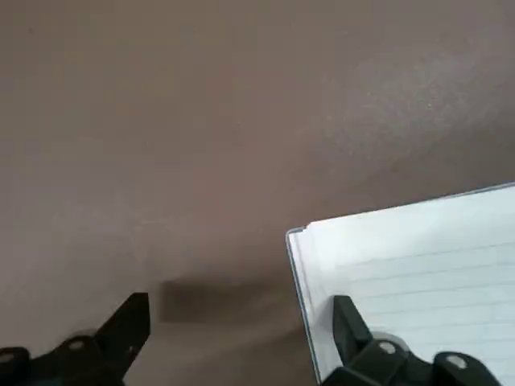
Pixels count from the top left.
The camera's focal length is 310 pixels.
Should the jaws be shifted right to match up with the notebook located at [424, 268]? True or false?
True
